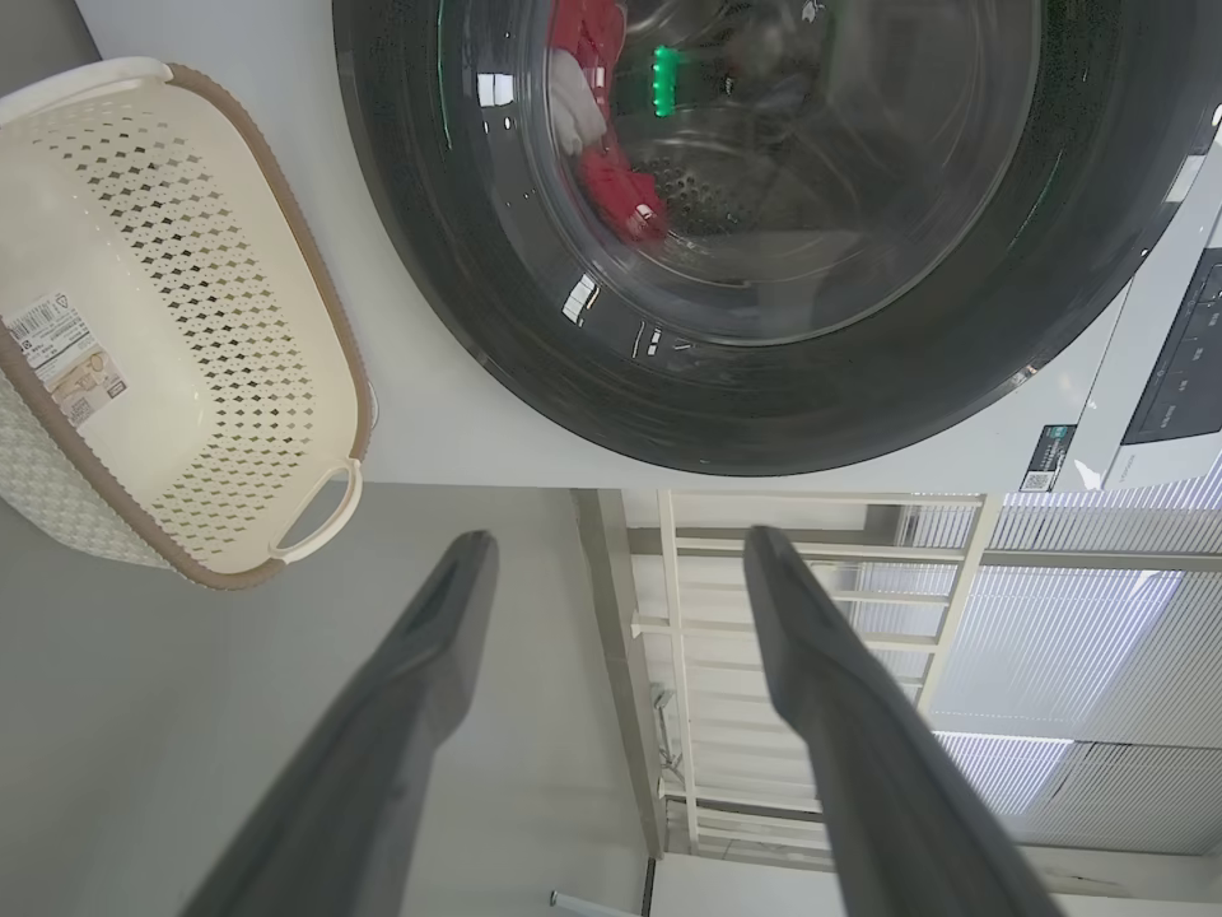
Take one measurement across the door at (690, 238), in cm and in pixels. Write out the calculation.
Real size ≈ 46.2 cm
Endpoints: (392, 238), (1157, 238)
Apparent size = 1157 - 392 = 765 px
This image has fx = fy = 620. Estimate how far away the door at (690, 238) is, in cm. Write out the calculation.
Distance from the camera = focal length * real size / apparent size = 620 * 46.2 / 765 = 37.4 cm
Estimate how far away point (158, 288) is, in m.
0.48
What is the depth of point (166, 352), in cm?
49.5
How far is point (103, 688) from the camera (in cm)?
44.3
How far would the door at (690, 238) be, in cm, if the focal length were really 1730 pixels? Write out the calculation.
Distance from the camera = focal length * real size / apparent size = 1730 * 46.2 / 765 = 104.5 cm
